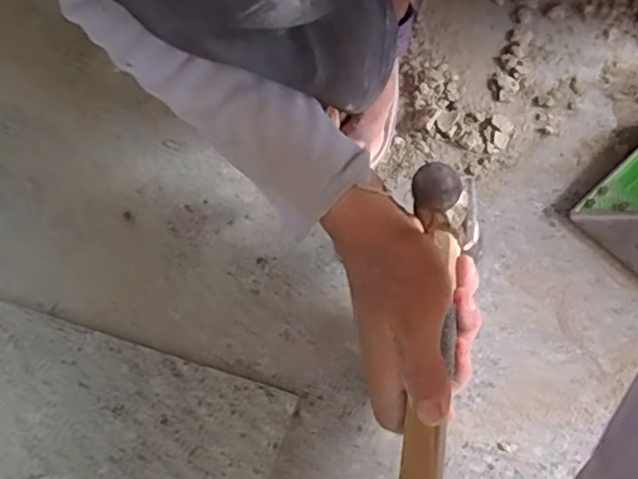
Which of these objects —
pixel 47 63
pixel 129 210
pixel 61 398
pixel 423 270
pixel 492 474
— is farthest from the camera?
pixel 47 63

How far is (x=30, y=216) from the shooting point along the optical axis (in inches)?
18.31

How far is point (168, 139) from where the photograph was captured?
490mm

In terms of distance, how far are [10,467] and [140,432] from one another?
81 mm

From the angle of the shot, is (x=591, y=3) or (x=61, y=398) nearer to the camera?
(x=61, y=398)

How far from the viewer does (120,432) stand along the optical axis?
14.93 inches

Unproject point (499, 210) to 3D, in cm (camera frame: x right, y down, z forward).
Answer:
(13.5, -2.1, 42.9)

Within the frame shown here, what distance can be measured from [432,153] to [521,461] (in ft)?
0.76

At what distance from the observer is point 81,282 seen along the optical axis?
43.9cm

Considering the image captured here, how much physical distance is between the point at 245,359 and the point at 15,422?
0.15 meters

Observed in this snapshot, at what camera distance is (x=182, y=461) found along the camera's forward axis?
367mm

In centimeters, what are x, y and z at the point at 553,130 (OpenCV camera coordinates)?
(18.5, -8.5, 45.2)

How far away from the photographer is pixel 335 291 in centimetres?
41.5

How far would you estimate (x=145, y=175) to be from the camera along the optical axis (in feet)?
1.56

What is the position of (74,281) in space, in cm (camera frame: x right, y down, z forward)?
(-17.4, 3.1, 44.0)

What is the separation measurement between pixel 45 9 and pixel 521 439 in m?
0.53

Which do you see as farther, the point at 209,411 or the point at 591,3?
the point at 591,3

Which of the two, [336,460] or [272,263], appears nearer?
[336,460]

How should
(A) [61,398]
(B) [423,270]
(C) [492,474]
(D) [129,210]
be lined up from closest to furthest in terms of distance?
(B) [423,270]
(C) [492,474]
(A) [61,398]
(D) [129,210]

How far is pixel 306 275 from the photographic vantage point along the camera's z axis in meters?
0.42

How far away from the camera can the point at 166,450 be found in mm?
372

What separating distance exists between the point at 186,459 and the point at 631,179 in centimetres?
35.9

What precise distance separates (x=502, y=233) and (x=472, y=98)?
0.12 m
